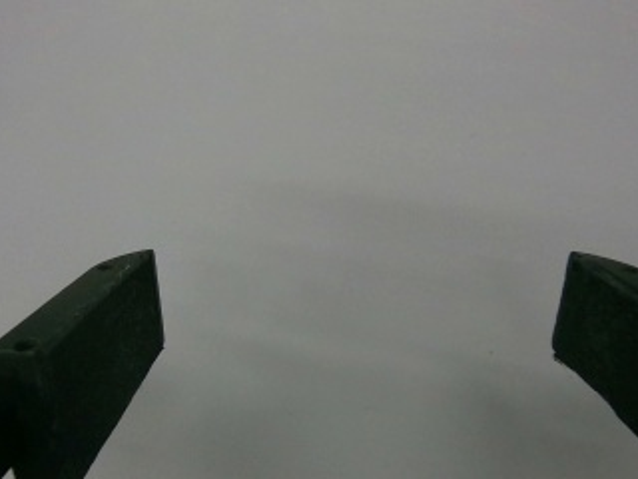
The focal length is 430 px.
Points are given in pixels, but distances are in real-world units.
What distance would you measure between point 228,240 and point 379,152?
0.071 meters

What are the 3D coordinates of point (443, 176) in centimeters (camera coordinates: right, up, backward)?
(4.8, 2.4, -16.7)

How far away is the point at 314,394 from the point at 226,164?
97 mm

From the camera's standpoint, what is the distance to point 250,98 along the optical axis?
0.199 metres

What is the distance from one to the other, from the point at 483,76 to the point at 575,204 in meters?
0.086

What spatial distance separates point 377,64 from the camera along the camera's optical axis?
0.216 metres

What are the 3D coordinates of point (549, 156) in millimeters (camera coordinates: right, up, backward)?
(92, 33, -172)

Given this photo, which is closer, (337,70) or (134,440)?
(134,440)

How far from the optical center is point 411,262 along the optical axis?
0.141 meters

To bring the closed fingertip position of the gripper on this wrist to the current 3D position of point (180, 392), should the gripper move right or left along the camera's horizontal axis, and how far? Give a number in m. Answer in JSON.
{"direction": "left", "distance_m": 0.045}

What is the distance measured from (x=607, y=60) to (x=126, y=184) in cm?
23.2

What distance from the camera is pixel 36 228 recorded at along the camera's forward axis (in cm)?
15.0

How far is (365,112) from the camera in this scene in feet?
0.631

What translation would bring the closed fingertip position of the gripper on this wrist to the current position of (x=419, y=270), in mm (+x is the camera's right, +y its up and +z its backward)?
(24, -4, -27)

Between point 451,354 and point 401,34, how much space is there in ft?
0.597

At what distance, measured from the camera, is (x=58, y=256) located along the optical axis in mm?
142

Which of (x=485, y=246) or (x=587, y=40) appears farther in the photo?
(x=587, y=40)

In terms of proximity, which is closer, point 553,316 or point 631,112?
point 553,316

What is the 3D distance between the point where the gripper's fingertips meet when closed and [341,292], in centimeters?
2.4

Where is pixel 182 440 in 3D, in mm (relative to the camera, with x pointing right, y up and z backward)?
(-34, -49, -106)

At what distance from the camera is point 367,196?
16.0 cm

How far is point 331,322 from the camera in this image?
0.128 meters

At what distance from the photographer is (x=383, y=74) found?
211mm

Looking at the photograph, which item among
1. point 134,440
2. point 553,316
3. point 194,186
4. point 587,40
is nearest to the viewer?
point 134,440

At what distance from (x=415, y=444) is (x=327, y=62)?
17.9cm

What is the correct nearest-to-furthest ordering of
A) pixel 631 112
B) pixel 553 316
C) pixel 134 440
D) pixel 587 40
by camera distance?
pixel 134 440
pixel 553 316
pixel 631 112
pixel 587 40

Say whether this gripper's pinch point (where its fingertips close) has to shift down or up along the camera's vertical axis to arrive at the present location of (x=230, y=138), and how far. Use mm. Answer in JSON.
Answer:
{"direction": "up", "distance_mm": 49}
